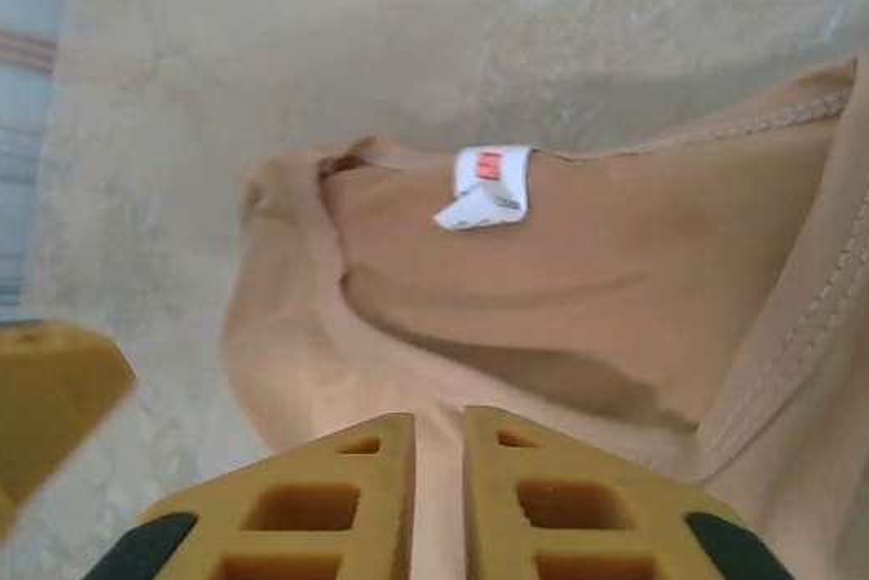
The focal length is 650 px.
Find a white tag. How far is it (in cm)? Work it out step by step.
Pixel: (490, 171)
Endpoints: (482, 146), (482, 226)
Span in the image = 226 - 146 = 80 px
Physical span ≈ 2.2 cm
Depth = focal length * physical span / span in the image = 650 * 2.2 / 80 = 17.9 cm
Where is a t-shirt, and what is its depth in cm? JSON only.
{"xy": [725, 300], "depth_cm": 14.0}
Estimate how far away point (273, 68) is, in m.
0.332
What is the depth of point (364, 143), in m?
0.241
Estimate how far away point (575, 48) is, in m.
0.214
